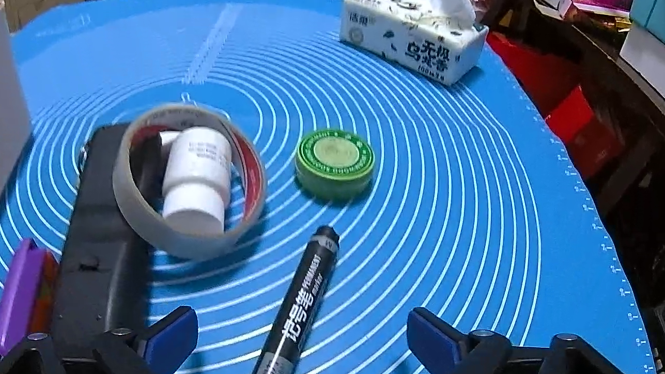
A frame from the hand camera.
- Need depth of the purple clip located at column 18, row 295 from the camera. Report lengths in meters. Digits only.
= 0.135
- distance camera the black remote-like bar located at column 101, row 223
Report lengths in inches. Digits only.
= 6.9
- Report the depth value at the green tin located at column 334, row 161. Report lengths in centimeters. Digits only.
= 22.9
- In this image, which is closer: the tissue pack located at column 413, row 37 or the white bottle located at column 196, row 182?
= white bottle
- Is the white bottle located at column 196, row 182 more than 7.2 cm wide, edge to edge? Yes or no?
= No
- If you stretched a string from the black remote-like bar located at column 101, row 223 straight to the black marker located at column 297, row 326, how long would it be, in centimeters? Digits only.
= 11.0
